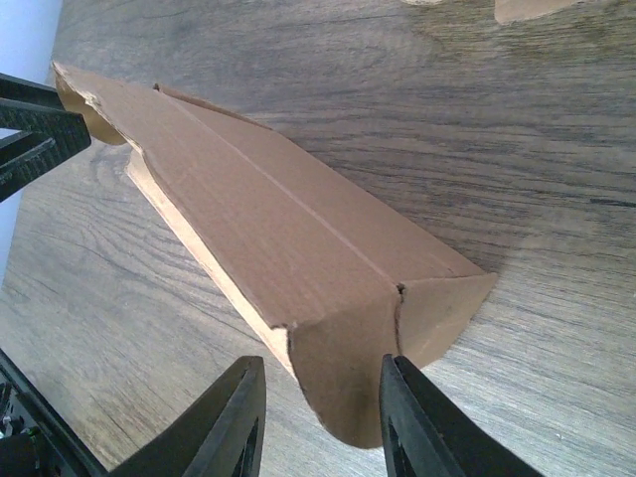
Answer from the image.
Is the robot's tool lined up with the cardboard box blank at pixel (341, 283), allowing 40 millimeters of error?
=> Yes
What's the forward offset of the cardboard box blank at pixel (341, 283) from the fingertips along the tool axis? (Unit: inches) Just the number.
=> 0.6
